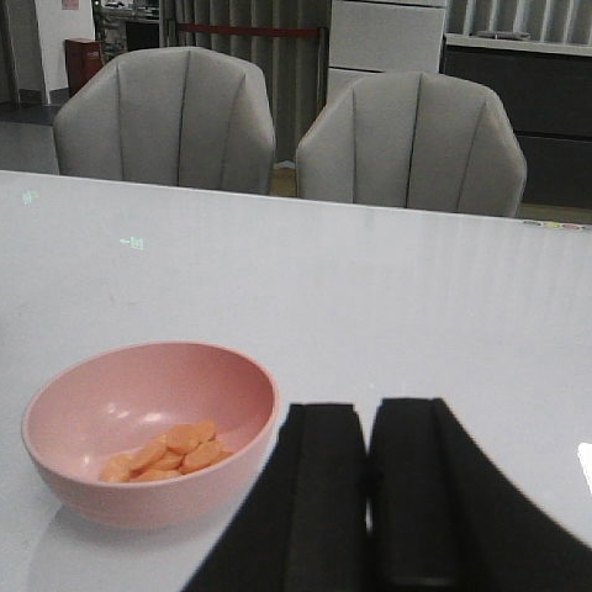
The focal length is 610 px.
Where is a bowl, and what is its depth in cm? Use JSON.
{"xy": [122, 397], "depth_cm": 36.5}
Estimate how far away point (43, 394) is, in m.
0.337
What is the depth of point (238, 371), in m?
0.388
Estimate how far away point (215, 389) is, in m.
0.389
